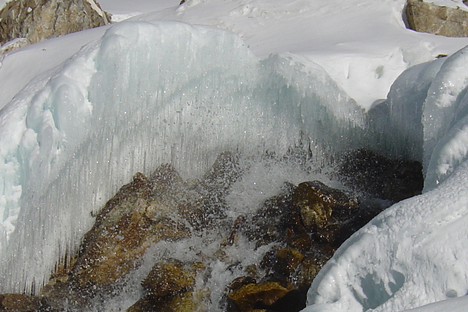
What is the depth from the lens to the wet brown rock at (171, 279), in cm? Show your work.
Edge pixels: (142, 280), (194, 285)
Real span parallel to the image plane ≈ 38.0 cm
Apparent span = √((194 - 142)² + (285 - 280)²) = 52 px
Focal length ≈ 660 px
Distance = focal length · real span / apparent span = 660 · 38.0 / 52 = 482.3 cm
